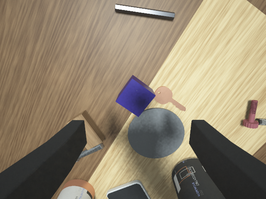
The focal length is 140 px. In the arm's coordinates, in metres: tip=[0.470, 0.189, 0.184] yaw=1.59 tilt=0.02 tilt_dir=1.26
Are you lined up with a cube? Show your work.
Cube: at (135, 96)
Spot straight below the gripper: (135, 96)
Gap right in the image: about 0.000 m
Gap up in the image: about 0.000 m
Image right, in the arm's axes = (cos(yaw), sin(yaw)) = (cos(1.59), sin(1.59)) = (-0.019, 1.000)
Image up, in the arm's axes = (-sin(yaw), cos(yaw)) = (-1.000, -0.019)
Move = gap right * image right + gap up * image up = 0.000 * (-0.019, 1.000) + 0.000 * (-1.000, -0.019) = (0.000, 0.000) m
New position = tip + move = (0.470, 0.189) + (0.000, 0.000) = (0.470, 0.189) m
Distance to move = sqrt(0.000^2 + 0.000^2) = 0.000 m
Lined up (within 0.02 m)? 0.000 < 0.02, so yes
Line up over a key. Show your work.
Key: at (166, 97)
Spot straight below the gripper: (135, 96)
Gap right in the image: about 0.048 m
Gap up in the image: about -0.012 m
Image right, in the arm's axes = (cos(yaw), sin(yaw)) = (cos(1.59), sin(1.59)) = (-0.019, 1.000)
Image up, in the arm's axes = (-sin(yaw), cos(yaw)) = (-1.000, -0.019)
Move = gap right * image right + gap up * image up = 0.048 * (-0.019, 1.000) + (-0.012) * (-1.000, -0.019) = (0.011, 0.048) m
New position = tip + move = (0.470, 0.189) + (0.011, 0.048) = (0.481, 0.237) m
Distance to move = sqrt(0.011^2 + 0.048^2) = 0.049 m
Lined up before the move (within 0.02 m)? 0.049 >= 0.02, so no
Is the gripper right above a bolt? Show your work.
Bolt: at (90, 151)
Spot straight below the gripper: (135, 96)
Gap right in the image: about -0.077 m
Gap up in the image: about -0.105 m
Image right, in the arm's axes = (cos(yaw), sin(yaw)) = (cos(1.59), sin(1.59)) = (-0.019, 1.000)
Image up, in the arm's axes = (-sin(yaw), cos(yaw)) = (-1.000, -0.019)
Move = gap right * image right + gap up * image up = -0.077 * (-0.019, 1.000) + (-0.105) * (-1.000, -0.019) = (0.106, -0.075) m
New position = tip + move = (0.470, 0.189) + (0.106, -0.075) = (0.576, 0.114) m
Distance to move = sqrt(0.106^2 + (-0.075)^2) = 0.130 m
Lined up (within 0.02 m)? 0.130 >= 0.02, so no
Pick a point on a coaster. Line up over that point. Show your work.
Coaster: at (156, 133)
Spot straight below the gripper: (135, 96)
Gap right in the image: about 0.034 m
Gap up in the image: about -0.075 m
Image right, in the arm's axes = (cos(yaw), sin(yaw)) = (cos(1.59), sin(1.59)) = (-0.019, 1.000)
Image up, in the arm's axes = (-sin(yaw), cos(yaw)) = (-1.000, -0.019)
Move = gap right * image right + gap up * image up = 0.034 * (-0.019, 1.000) + (-0.075) * (-1.000, -0.019) = (0.074, 0.035) m
New position = tip + move = (0.470, 0.189) + (0.074, 0.035) = (0.544, 0.224) m
Distance to move = sqrt(0.074^2 + 0.035^2) = 0.082 m
Lined up before the move (within 0.02 m)? 0.082 >= 0.02, so no
